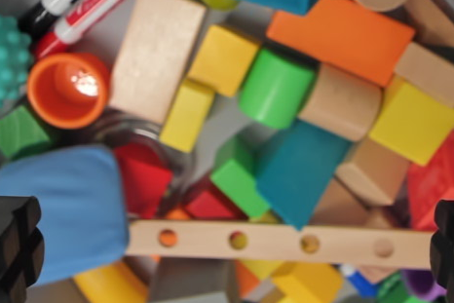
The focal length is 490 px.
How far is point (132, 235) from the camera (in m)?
0.352
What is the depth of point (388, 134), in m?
0.329
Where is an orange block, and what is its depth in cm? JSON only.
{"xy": [348, 36], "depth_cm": 33.1}
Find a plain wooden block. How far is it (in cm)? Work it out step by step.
Pixel: (167, 20)
Opposite edges: (122, 42), (186, 65)
Apparent span = sqrt((186 - 122)^2 + (65 - 42)^2) = 68 px
True span ≈ 4.5 cm
Distance = focal length * true span / apparent span = 490 * 4.5 / 68 = 32.4 cm
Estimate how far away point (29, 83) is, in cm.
32.5
